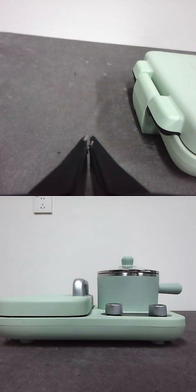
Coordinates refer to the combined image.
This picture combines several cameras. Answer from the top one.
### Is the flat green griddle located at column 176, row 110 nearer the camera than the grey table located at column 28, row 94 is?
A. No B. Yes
B. Yes

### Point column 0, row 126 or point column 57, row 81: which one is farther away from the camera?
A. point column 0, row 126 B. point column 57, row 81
B. point column 57, row 81

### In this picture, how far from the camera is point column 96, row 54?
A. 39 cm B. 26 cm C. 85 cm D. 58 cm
D. 58 cm

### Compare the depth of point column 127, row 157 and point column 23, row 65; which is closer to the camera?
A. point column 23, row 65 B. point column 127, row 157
B. point column 127, row 157

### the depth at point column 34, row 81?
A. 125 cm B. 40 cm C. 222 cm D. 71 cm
B. 40 cm

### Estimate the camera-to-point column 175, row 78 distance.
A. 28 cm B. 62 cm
A. 28 cm

